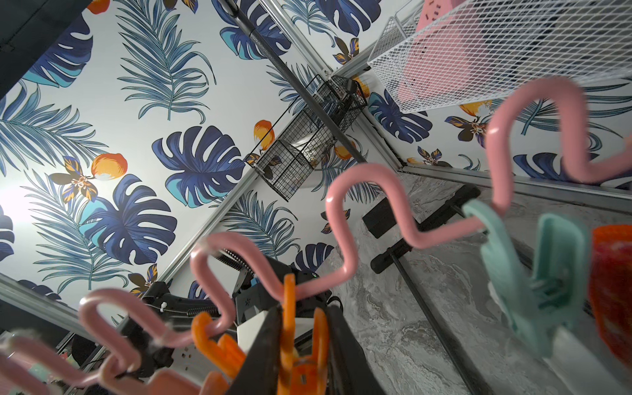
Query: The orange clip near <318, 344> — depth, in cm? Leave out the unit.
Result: 9.2
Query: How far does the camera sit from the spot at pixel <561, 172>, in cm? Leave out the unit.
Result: 42.6
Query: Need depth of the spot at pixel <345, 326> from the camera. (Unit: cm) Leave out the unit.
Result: 8.0
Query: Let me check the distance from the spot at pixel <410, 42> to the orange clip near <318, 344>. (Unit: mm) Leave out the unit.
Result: 366
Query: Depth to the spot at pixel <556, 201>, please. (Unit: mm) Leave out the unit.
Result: 409
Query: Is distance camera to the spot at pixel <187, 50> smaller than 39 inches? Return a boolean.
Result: true
